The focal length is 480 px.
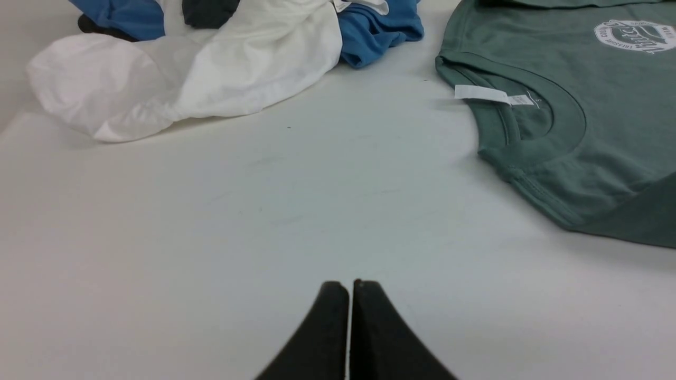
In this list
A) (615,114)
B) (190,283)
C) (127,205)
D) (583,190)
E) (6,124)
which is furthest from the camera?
(6,124)

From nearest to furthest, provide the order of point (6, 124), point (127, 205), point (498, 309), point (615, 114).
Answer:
point (498, 309), point (127, 205), point (615, 114), point (6, 124)

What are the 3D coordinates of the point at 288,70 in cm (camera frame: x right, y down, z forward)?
(-5.0, -12.0, 45.7)

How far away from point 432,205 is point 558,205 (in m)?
0.08

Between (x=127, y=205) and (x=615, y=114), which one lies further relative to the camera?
(x=615, y=114)

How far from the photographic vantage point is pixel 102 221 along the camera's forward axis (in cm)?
33.1

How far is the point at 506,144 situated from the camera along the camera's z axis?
1.184ft

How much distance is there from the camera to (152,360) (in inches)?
9.79

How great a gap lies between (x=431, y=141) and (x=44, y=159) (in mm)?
312

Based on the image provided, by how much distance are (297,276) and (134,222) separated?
0.13m

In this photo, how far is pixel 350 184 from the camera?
1.131 ft

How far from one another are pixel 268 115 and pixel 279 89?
0.111 feet

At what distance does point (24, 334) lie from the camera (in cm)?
26.4

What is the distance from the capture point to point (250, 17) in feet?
1.45

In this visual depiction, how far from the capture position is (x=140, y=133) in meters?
0.40

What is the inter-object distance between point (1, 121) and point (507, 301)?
0.46m

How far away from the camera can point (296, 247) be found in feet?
0.99

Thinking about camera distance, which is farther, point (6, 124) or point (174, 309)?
point (6, 124)

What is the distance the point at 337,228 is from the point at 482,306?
0.10 meters

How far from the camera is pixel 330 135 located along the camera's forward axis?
0.39m

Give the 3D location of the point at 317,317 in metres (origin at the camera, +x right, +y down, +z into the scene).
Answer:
(-0.005, 0.024, 0.094)

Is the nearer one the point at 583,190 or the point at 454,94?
the point at 583,190

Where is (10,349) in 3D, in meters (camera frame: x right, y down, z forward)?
(-0.179, 0.083, 0.258)
